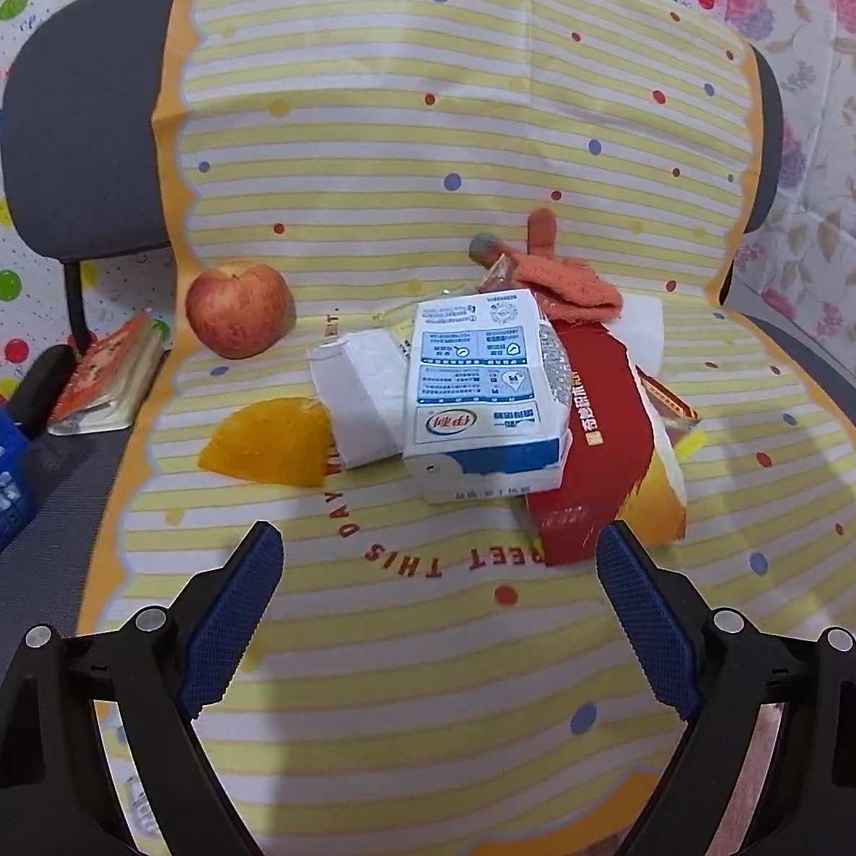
> With sorted(objs, key=lambda o: o.x), would the red apple appear before or after a detection at the image's centre column?
a) before b) after
a
> To spot the red apple near the end of an edge-to-edge sweep of the photo, should the sweep begin at the right or left edge?
a) left b) right
b
